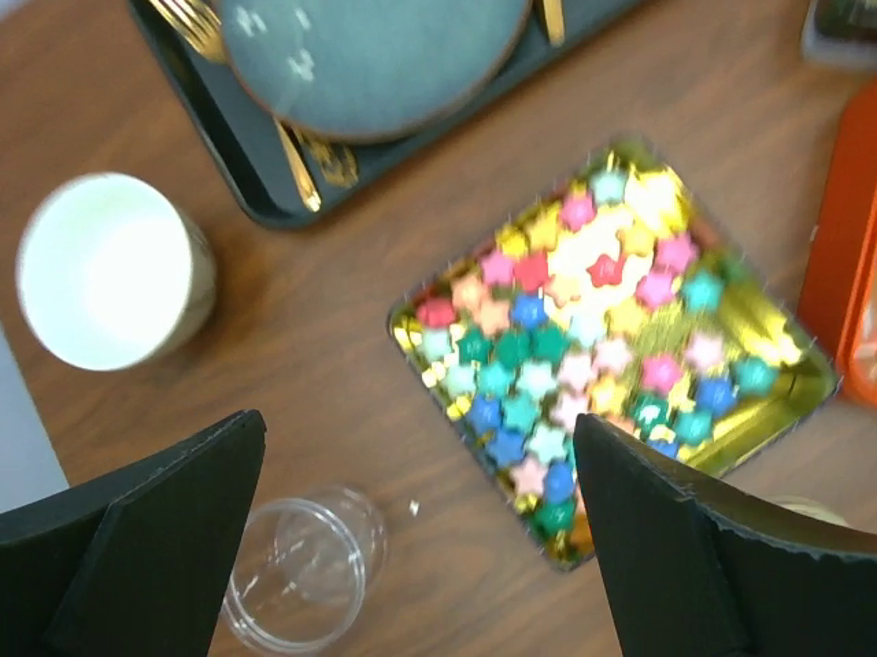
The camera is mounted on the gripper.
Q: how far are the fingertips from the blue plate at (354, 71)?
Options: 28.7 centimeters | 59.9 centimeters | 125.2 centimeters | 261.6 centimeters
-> 28.7 centimeters
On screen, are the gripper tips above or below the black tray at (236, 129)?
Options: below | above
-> below
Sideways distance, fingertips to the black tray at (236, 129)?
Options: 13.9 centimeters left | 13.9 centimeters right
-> 13.9 centimeters left
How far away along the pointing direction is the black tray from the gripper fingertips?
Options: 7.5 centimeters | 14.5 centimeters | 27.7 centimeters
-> 27.7 centimeters
